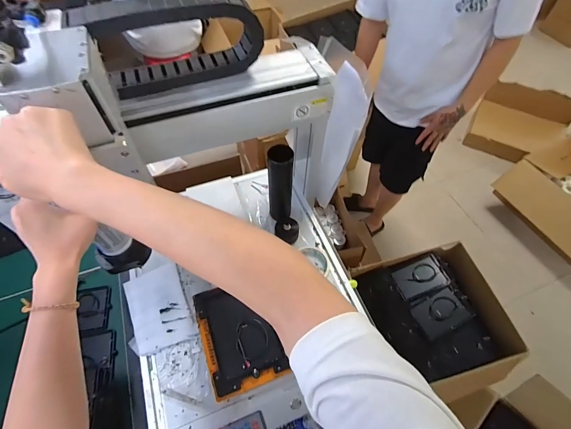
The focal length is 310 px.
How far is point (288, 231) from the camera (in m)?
0.711
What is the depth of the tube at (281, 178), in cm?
68.9
